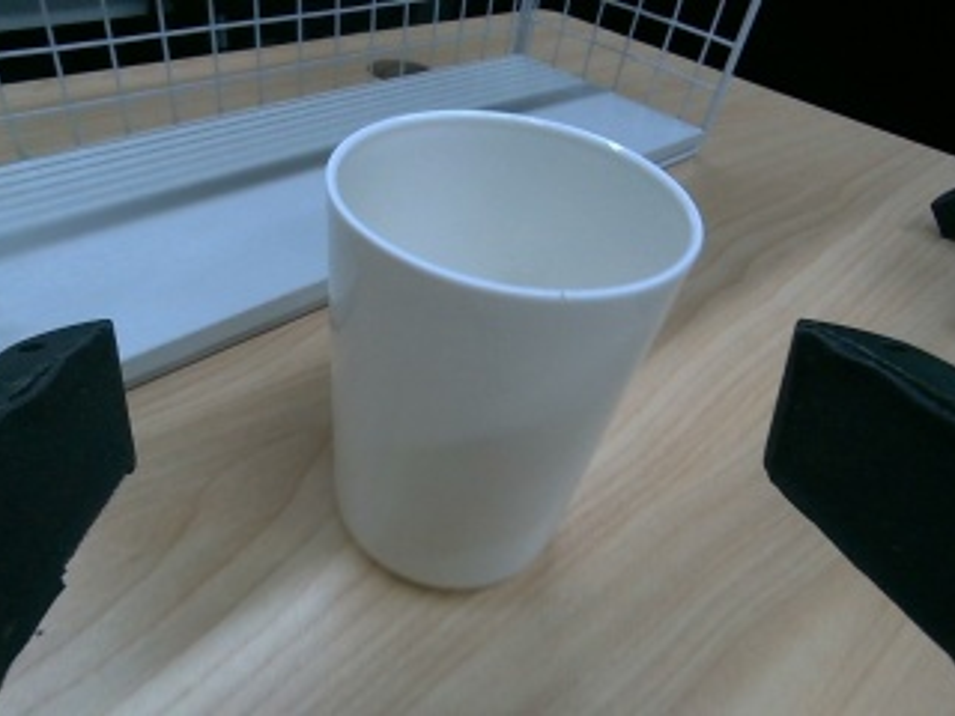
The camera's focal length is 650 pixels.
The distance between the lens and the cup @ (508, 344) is 112 millimetres.
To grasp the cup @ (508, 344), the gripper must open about 63 millimetres.
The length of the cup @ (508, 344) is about 116 millimetres.
